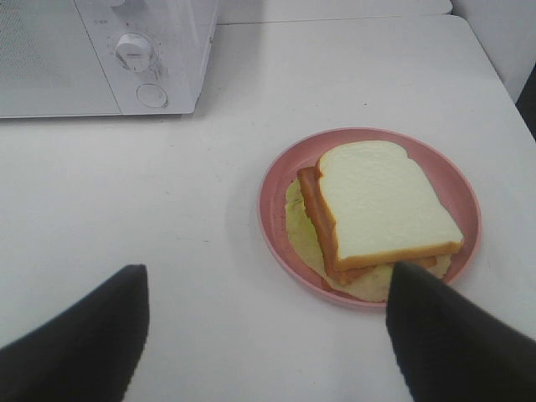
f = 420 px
To line up with the sandwich at (x=377, y=210), the gripper should sidestep right.
As seen in the photo, from the round pink plate at (x=276, y=179) the gripper is off to the left.
